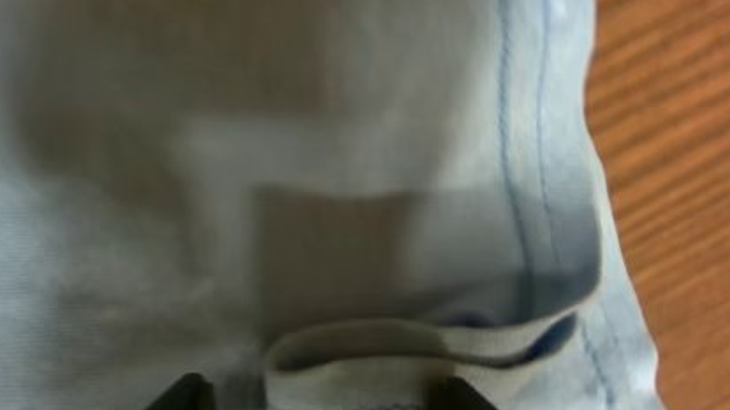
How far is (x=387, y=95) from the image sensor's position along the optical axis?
0.103 m

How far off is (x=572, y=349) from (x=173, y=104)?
10.0 cm

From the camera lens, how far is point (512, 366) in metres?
0.127

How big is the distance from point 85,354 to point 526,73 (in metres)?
0.103

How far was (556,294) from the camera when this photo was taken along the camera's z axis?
0.126m

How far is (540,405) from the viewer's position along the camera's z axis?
13.3 centimetres

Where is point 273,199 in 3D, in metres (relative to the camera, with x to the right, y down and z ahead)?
(-0.018, -0.001, 0.109)

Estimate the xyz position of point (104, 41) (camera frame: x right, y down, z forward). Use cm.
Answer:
(-4.3, -2.7, 9.1)

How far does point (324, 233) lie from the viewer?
0.113 meters

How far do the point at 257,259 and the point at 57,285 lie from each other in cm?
3.9

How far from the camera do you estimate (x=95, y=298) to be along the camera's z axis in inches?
4.28

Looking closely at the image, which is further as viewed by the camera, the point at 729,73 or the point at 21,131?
the point at 729,73

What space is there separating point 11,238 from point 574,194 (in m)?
0.110

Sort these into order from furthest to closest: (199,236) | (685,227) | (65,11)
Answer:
(685,227) > (199,236) > (65,11)

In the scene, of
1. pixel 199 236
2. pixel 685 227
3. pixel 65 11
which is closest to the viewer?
pixel 65 11

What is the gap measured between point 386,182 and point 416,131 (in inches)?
0.46

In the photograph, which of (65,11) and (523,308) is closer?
(65,11)

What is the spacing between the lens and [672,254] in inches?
5.79

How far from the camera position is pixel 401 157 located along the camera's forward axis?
0.358 ft

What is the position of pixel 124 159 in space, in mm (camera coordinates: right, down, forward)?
(-43, -8, 99)

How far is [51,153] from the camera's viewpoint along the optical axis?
0.096m

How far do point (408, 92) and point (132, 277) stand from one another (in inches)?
2.50

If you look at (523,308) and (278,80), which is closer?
(278,80)
